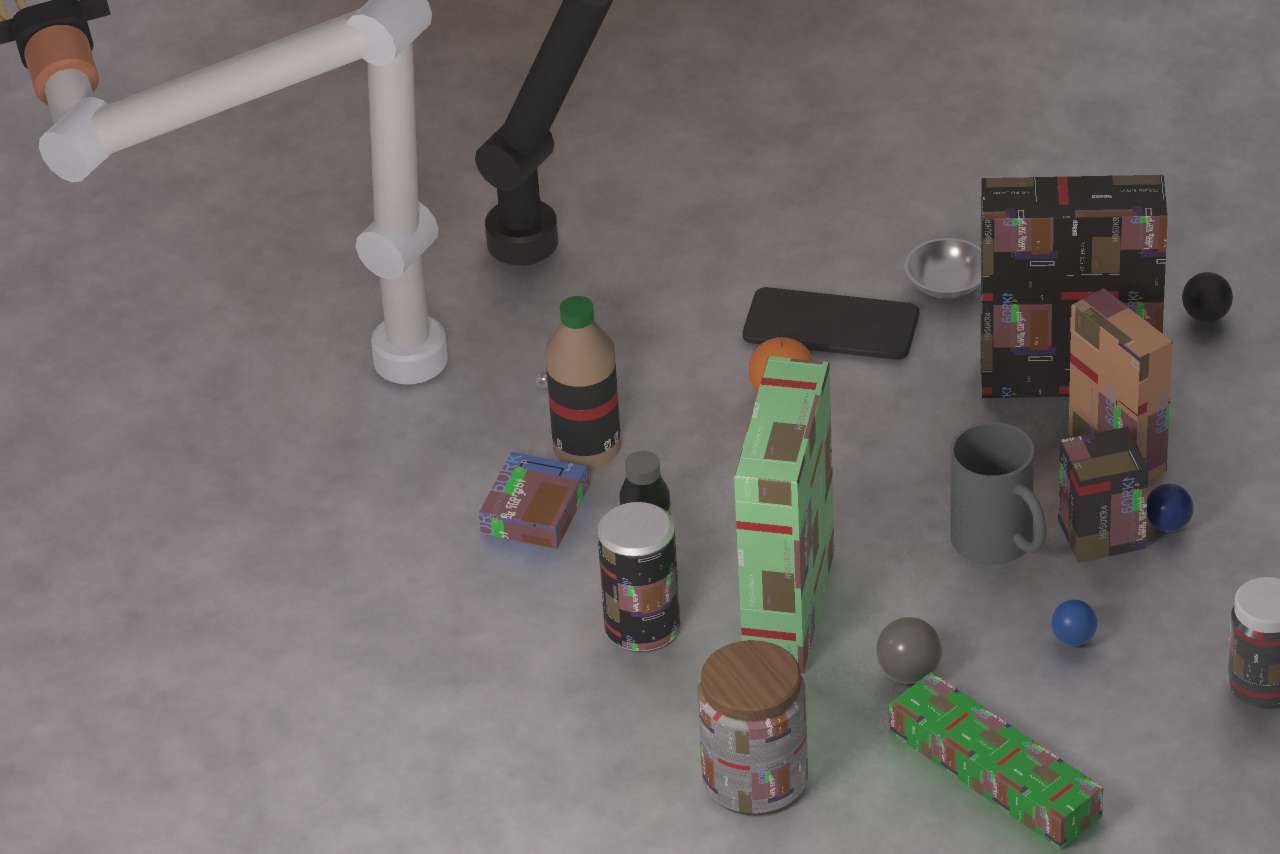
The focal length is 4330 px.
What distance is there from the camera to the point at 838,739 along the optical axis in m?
3.648

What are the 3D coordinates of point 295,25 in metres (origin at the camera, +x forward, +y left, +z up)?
(4.440, 0.353, 0.412)

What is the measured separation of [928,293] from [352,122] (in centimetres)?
64.1

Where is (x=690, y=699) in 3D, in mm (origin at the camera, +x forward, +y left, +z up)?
(3692, -43, -232)

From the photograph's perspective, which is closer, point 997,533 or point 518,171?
point 997,533

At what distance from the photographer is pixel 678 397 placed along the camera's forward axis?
3.982m

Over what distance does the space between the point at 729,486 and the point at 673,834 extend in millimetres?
425

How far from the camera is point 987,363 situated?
393.2 centimetres

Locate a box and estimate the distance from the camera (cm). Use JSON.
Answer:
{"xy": [996, 760], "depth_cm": 357.2}

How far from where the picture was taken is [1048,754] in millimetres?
3574

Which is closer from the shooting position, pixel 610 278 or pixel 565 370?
pixel 565 370

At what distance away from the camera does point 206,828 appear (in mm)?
3607

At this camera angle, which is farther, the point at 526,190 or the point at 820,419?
the point at 526,190

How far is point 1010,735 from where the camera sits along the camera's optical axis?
359.2 cm

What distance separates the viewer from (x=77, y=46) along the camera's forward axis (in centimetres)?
383.7

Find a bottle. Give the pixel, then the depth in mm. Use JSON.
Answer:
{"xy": [582, 388], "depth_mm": 3852}

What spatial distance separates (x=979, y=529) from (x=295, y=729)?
0.619 meters

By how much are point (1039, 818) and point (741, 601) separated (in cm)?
32.1

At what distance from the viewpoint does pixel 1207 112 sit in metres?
4.259
